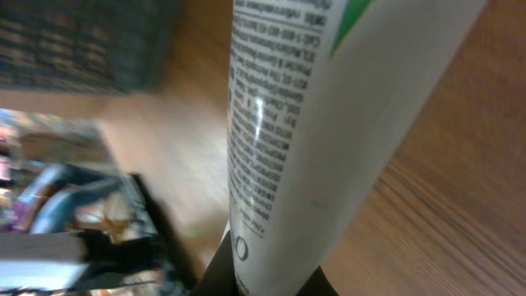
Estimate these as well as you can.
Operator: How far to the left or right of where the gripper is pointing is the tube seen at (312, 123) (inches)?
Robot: Measured sideways from the fingers, the position of the tube seen at (312, 123) is 0.5in right.
